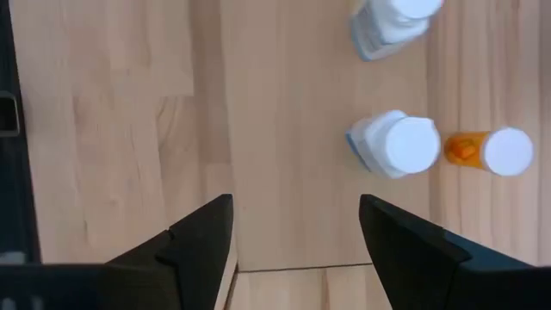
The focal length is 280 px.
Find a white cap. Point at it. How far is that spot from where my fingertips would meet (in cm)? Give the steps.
Where the fingertips would meet: at (301, 204), depth ≈ 10.9 cm
White cap: at (508, 151), depth ≈ 25.6 cm
Forward = object depth − fingertip depth = 25.6 − 10.9 = 14.7 cm
Right of the fingertips ≈ 20.7 cm
Down from the fingertips ≈ -2.4 cm
Straight-line distance = √(forward² + right² + down²) = √(14.7² + 20.7² + (-2.4)²) = 25.5 cm
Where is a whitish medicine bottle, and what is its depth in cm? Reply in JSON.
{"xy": [389, 21], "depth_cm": 20.0}
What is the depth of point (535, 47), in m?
0.318
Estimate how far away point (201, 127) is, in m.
0.311
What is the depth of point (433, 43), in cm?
31.4
